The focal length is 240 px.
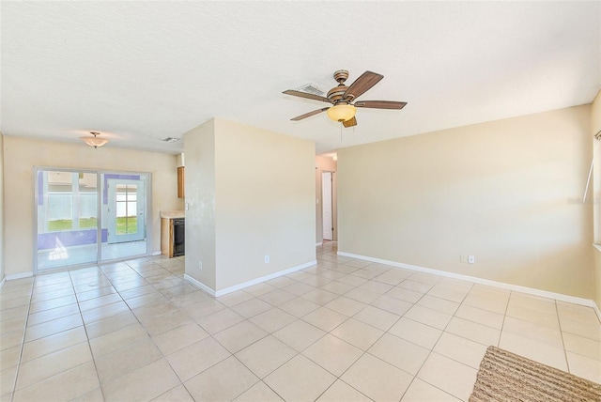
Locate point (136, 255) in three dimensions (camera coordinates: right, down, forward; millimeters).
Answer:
(-3863, 1295, 5660)

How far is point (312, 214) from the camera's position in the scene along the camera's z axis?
4.97 metres

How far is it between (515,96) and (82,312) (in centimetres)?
584

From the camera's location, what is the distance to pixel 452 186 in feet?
13.4

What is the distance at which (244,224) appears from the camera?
3.79 metres

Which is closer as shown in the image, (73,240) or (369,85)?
(369,85)

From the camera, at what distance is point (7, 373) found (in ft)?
6.42

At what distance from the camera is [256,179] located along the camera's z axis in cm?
395

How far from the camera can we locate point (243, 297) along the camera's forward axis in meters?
3.42

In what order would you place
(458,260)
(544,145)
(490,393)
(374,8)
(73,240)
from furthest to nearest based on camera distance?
(73,240), (458,260), (544,145), (490,393), (374,8)

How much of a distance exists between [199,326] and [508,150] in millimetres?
4799

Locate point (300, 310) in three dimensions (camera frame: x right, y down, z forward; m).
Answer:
(0.01, 1.37, 3.00)

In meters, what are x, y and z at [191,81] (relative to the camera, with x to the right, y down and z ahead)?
(-1.06, -1.16, 2.33)

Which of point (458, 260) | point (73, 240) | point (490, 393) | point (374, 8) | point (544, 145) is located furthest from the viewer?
point (73, 240)

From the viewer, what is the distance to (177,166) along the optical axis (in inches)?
248

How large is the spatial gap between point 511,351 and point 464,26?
272cm

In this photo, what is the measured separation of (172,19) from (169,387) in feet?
8.43

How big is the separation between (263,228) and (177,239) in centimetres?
297

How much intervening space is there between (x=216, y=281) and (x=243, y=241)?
68 cm

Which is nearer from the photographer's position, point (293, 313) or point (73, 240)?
point (293, 313)

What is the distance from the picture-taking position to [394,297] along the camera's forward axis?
3.37 meters

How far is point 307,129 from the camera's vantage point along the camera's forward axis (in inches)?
160

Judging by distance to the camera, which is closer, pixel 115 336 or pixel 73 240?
pixel 115 336
